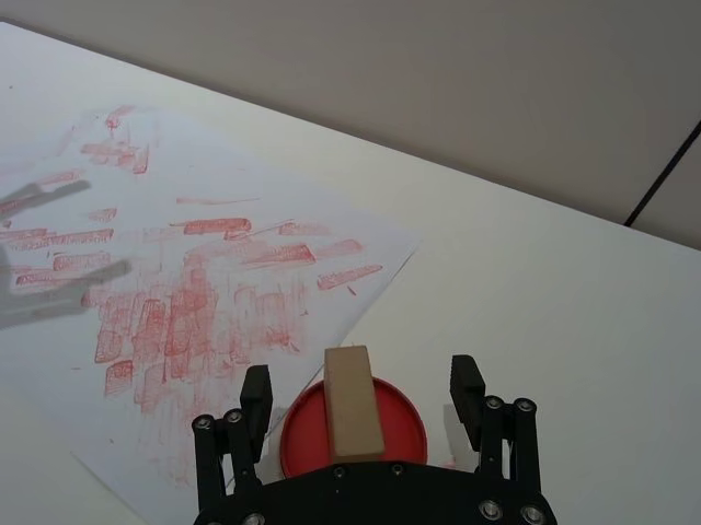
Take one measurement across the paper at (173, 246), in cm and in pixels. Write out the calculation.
True span ≈ 21.2 cm
Edge pixels: (42, 409), (248, 154)
Span in pixels = √((248 − 42)² + (409 − 154)²) = 328 px
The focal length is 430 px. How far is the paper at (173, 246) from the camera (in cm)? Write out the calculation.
Distance from the camera = focal length × true span / span in pixels = 430 × 21.2 / 328 = 27.8 cm
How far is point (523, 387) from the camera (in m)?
0.22
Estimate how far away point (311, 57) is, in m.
0.34
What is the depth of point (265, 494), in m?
0.10
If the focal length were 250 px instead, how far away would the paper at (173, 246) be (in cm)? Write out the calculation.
Distance from the camera = focal length × true span / span in pixels = 250 × 21.2 / 328 = 16.2 cm
